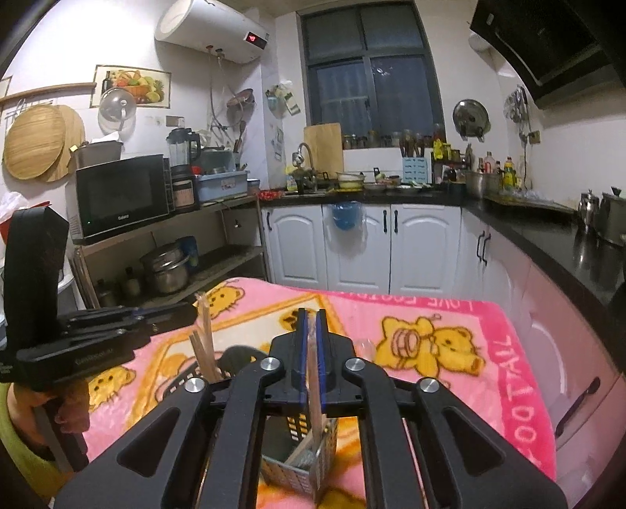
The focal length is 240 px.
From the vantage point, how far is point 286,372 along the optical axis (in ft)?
0.262

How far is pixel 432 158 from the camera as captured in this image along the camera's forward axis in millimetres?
1487

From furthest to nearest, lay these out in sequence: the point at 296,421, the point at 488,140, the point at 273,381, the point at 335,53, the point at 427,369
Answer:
the point at 335,53
the point at 488,140
the point at 427,369
the point at 296,421
the point at 273,381

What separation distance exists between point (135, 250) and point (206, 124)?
101.8 centimetres

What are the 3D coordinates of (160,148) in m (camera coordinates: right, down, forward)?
(-0.917, -0.663, 1.151)

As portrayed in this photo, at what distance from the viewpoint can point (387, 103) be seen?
1.600m

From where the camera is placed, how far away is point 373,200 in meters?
1.287

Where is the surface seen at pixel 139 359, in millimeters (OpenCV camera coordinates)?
(-368, 220, 385)

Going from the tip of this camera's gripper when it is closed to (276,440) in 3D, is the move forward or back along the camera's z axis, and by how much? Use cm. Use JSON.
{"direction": "forward", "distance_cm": 6.9}

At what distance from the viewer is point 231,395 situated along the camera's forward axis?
0.062 metres

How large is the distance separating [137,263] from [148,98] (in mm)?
1007

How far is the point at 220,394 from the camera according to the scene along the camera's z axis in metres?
0.068

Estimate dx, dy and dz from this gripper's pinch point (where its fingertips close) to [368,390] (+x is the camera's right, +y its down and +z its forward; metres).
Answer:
(0.017, 0.006, -0.063)

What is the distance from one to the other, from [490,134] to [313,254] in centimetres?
161.9

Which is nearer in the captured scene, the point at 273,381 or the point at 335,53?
the point at 273,381

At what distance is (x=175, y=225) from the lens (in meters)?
1.346

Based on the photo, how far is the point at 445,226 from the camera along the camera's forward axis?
1166 mm

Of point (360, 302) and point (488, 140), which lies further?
point (488, 140)

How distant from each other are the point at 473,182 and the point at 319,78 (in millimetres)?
1635

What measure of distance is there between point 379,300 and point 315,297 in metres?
0.164

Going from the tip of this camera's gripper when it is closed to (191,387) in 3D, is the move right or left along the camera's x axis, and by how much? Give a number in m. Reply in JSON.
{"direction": "left", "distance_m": 0.040}

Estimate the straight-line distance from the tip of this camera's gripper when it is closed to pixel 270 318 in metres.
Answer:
0.432

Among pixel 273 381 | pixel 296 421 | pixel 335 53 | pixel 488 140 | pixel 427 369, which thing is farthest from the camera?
pixel 335 53

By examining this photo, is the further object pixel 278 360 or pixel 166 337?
pixel 166 337

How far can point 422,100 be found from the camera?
147.3 centimetres

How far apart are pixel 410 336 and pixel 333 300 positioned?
8.81 inches

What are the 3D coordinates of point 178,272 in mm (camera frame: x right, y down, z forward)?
(-617, 70, 998)
